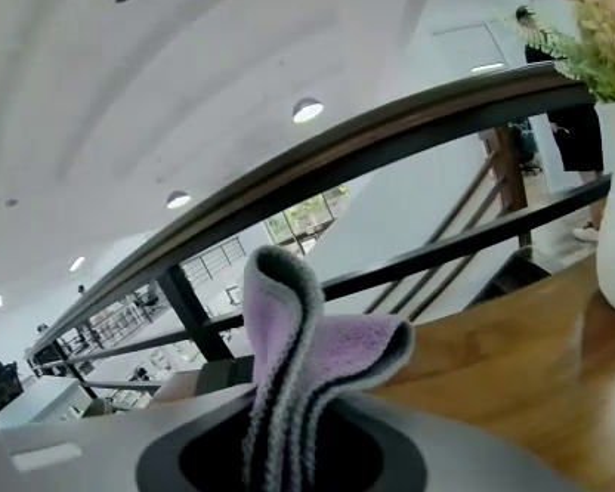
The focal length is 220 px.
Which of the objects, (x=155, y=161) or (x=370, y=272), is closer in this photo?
(x=370, y=272)

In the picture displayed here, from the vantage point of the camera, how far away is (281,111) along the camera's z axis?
530.7 cm

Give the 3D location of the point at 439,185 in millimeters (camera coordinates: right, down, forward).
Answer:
(1206, -574, 1922)

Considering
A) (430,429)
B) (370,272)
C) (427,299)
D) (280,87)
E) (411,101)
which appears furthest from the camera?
(280,87)

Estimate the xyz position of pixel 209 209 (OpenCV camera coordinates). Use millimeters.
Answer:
(-187, -74, 408)

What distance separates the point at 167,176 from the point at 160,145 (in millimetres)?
1147

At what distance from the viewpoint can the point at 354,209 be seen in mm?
2061

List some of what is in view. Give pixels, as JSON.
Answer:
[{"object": "cloth", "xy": [299, 344]}]

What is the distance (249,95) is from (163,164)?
108.66 inches

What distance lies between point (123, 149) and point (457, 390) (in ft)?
19.76

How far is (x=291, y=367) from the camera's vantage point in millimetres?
77

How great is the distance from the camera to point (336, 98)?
5.01 metres

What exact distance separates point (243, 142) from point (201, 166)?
1360mm

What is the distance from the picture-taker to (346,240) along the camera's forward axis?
203.0cm

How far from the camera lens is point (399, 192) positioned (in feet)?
6.52

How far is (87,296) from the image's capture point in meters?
0.56

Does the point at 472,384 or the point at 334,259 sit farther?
the point at 334,259

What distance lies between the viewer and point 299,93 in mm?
4926
